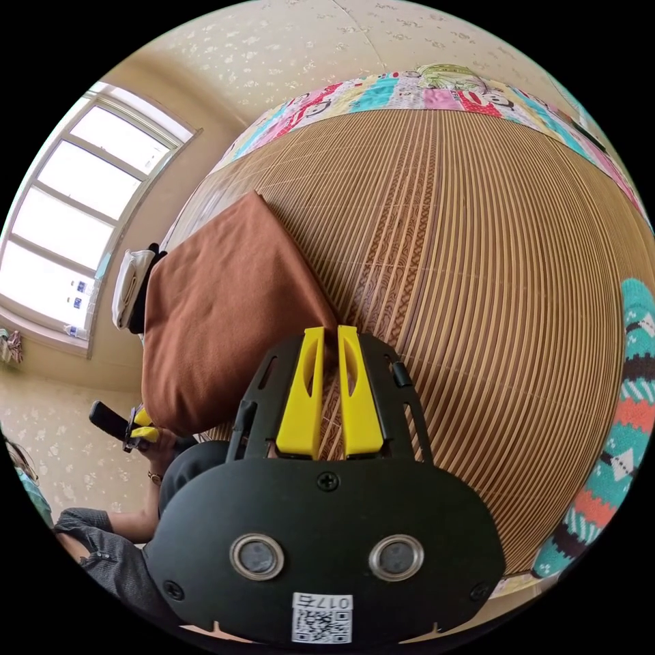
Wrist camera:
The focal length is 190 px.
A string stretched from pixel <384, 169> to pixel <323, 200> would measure 11.4cm.
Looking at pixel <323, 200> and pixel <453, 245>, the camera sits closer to pixel <453, 245>.
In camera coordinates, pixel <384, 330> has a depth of 18.2cm.
